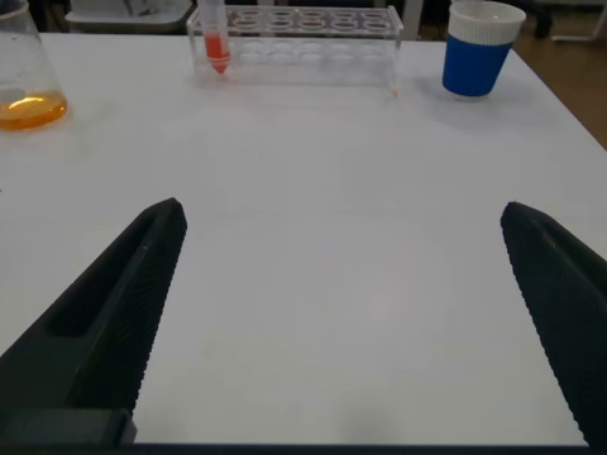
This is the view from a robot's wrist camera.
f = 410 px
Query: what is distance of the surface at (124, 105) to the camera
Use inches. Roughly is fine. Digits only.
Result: 19
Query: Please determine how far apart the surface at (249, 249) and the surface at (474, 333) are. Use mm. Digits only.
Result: 168
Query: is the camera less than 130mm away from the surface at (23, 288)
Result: nope
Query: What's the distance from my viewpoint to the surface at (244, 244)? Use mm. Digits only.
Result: 317
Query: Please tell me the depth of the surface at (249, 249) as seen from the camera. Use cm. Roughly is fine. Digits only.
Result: 31
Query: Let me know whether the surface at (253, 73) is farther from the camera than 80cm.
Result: nope
